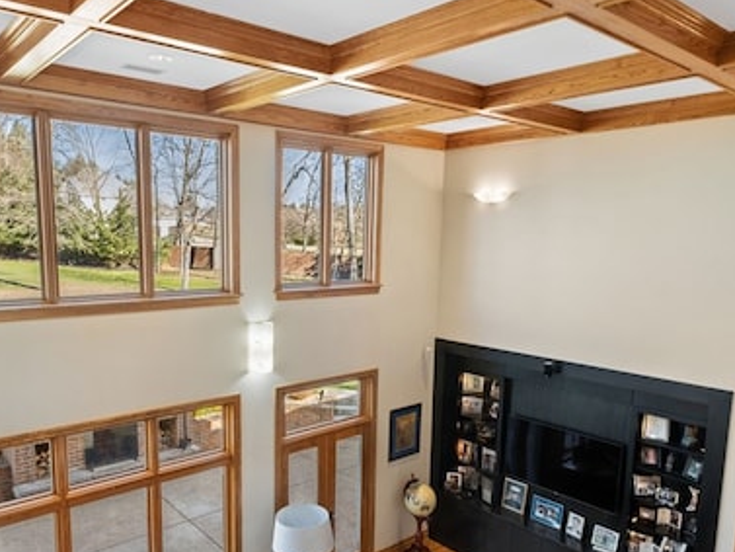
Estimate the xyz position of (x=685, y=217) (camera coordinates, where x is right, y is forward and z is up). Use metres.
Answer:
(2.68, 5.56, 0.48)

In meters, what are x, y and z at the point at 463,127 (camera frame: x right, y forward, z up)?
(0.98, 6.74, 1.55)

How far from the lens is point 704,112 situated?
5.41 metres

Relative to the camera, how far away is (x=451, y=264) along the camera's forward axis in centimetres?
727

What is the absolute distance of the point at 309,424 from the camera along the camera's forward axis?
627 cm

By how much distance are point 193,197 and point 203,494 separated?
2.74 m

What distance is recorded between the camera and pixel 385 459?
6913mm

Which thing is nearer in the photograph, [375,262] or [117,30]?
[117,30]

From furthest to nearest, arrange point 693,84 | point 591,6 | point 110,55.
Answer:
point 693,84 > point 110,55 > point 591,6

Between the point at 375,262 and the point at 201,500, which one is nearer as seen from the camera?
the point at 201,500

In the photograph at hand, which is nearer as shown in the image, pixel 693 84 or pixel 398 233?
pixel 693 84

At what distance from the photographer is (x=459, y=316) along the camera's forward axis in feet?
23.6

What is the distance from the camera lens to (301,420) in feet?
20.3

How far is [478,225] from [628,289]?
176 centimetres

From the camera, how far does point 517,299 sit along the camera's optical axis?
667 centimetres

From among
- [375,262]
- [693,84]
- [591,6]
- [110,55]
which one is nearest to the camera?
[591,6]

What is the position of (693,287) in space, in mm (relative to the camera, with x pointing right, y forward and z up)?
(2743, 5521, -120)

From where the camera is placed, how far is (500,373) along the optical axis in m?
6.82

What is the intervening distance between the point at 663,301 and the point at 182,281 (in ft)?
14.0

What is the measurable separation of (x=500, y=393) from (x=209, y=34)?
4.99 meters

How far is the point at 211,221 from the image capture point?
5426mm

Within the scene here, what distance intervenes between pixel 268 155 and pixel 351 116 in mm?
951

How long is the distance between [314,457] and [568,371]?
273 cm
